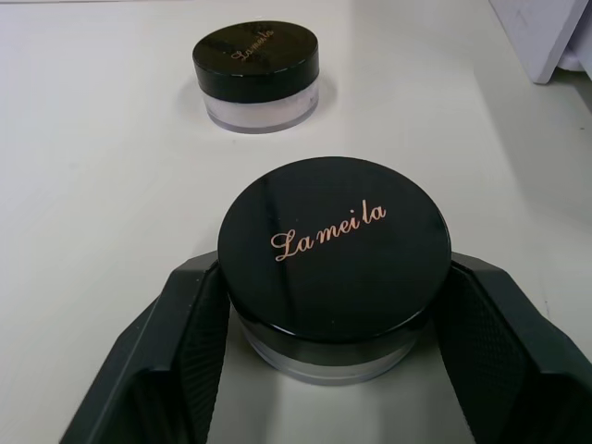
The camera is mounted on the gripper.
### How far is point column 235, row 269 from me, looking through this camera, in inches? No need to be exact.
3 inches

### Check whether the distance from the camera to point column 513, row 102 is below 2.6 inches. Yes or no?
no

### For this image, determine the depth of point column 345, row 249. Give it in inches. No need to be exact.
3 inches

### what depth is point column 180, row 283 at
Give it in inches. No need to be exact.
3 inches

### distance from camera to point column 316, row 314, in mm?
71 millimeters

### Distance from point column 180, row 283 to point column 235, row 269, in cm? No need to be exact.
1 centimeter

